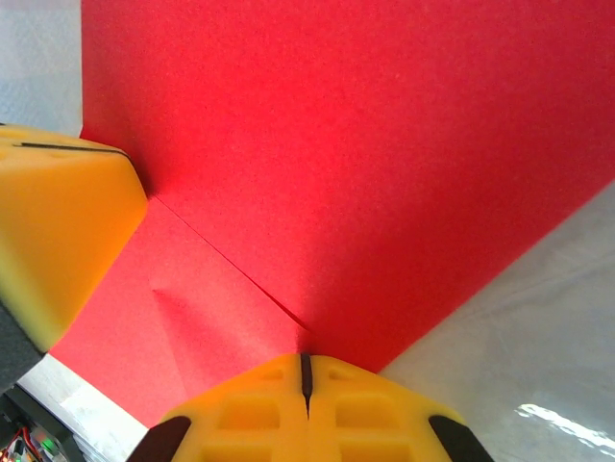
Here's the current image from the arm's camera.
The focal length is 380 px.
How far is the sheet located at (365,145) from where the fingertips are? Answer: 60 mm.
